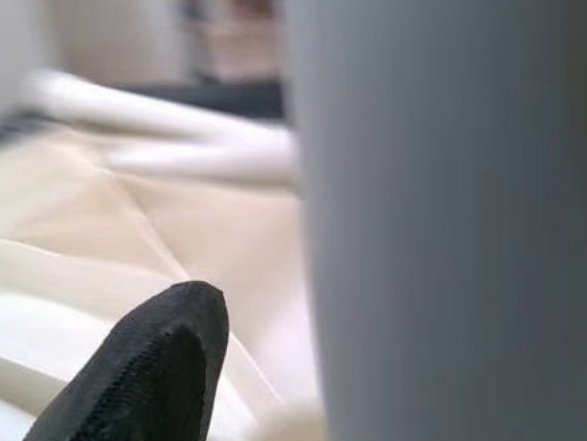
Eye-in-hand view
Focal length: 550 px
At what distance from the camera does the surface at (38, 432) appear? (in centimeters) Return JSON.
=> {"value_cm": 7.0}
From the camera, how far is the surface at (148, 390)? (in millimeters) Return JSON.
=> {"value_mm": 71}
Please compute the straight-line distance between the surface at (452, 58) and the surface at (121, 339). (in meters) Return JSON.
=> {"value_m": 0.059}
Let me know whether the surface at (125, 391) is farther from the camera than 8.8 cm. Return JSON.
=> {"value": false}
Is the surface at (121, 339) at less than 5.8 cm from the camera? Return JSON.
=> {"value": false}
